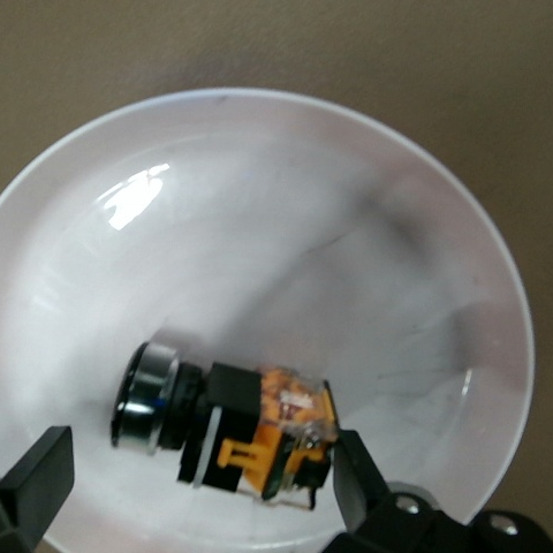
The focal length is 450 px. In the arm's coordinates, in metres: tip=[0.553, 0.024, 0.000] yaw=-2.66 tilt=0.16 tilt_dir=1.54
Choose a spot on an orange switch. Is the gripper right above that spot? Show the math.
Orange switch: at (235, 432)
Where the gripper would land: (209, 433)
Error right in the image ≈ 0.013 m
Error up in the image ≈ 0.024 m
Image right, in the arm's axes = (cos(yaw), sin(yaw)) = (cos(-2.66), sin(-2.66)) = (-0.886, -0.463)
Image up, in the arm's axes = (-sin(yaw), cos(yaw)) = (0.463, -0.886)
Move = error right × image right + error up × image up = 0.013 × (-0.886, -0.463) + 0.024 × (0.463, -0.886) = (0.000, -0.027) m
New position = tip + move = (0.553, 0.024) + (0.000, -0.027) = (0.553, -0.003) m
Length of the move = √(0.000² + (-0.027)²) = 0.027 m
Lined up (within 0.02 m)? 0.027 ≥ 0.02, so no
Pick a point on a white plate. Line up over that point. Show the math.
White plate: at (38, 287)
Where the gripper would land: (209, 433)
Error right in the image ≈ -0.058 m
Error up in the image ≈ 0.058 m
Image right, in the arm's axes = (cos(yaw), sin(yaw)) = (cos(-2.66), sin(-2.66)) = (-0.886, -0.463)
Image up, in the arm's axes = (-sin(yaw), cos(yaw)) = (0.463, -0.886)
Move = error right × image right + error up × image up = -0.058 × (-0.886, -0.463) + 0.058 × (0.463, -0.886) = (0.078, -0.025) m
New position = tip + move = (0.553, 0.024) + (0.078, -0.025) = (0.631, -0.001) m
Length of the move = √(0.078² + (-0.025)²) = 0.082 m
Lined up before the move (within 0.02 m)? 0.082 ≥ 0.02, so no
